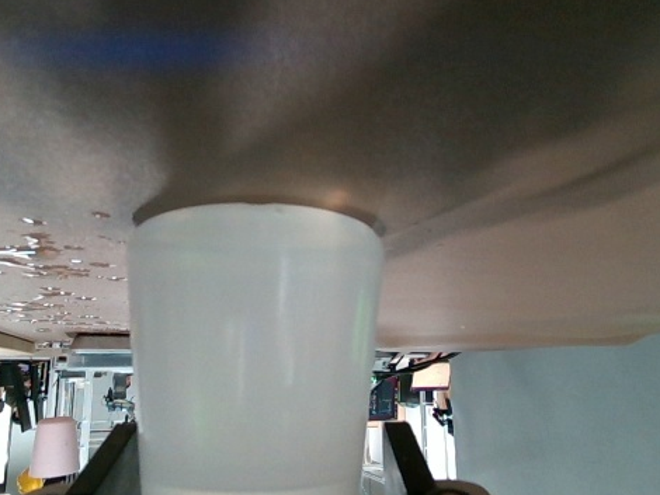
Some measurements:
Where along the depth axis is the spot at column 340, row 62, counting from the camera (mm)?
69 mm
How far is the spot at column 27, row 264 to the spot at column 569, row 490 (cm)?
183.3 cm
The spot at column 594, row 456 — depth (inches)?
62.2 in
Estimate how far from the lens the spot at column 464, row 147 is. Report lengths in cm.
9.8 cm
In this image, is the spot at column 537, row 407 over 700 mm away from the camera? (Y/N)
Y
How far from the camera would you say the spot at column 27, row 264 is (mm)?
194 mm
